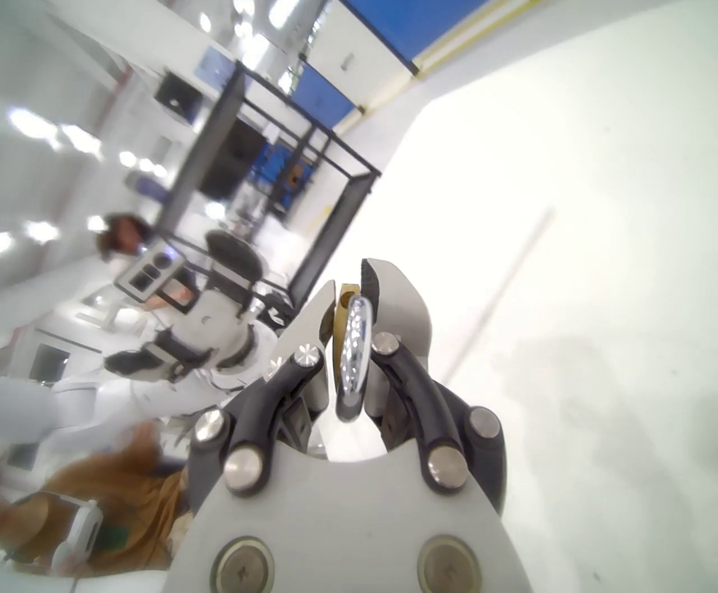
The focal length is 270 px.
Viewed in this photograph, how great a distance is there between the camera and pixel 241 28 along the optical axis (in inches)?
151.87

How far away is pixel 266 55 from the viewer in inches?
158.73

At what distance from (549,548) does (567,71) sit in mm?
422

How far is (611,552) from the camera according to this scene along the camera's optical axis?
117 millimetres

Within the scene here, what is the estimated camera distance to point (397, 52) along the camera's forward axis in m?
2.683

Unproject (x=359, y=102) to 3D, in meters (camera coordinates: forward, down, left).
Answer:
(3.722, -2.564, -0.039)

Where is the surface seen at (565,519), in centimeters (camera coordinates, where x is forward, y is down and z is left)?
(13.9, 13.2, -11.7)

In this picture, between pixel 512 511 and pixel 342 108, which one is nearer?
pixel 512 511

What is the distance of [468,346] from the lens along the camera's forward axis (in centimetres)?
24.3

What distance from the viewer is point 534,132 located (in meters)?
0.279

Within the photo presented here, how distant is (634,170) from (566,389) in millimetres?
166

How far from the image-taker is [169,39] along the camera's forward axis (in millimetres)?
3102

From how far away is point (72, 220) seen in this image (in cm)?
495.5

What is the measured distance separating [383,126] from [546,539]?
3.509 meters

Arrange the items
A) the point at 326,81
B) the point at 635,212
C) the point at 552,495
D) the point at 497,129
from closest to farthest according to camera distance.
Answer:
the point at 552,495
the point at 635,212
the point at 497,129
the point at 326,81

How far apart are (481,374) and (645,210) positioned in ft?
0.535

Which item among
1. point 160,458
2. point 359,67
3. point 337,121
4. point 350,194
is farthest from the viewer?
point 337,121

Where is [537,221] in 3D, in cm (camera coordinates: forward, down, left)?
(23.6, -5.7, -16.2)

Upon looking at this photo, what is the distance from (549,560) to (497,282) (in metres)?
0.193

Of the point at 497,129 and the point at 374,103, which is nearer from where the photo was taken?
the point at 497,129

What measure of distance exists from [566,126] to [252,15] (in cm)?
562.0

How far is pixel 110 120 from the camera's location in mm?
4230

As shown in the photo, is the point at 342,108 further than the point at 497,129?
Yes
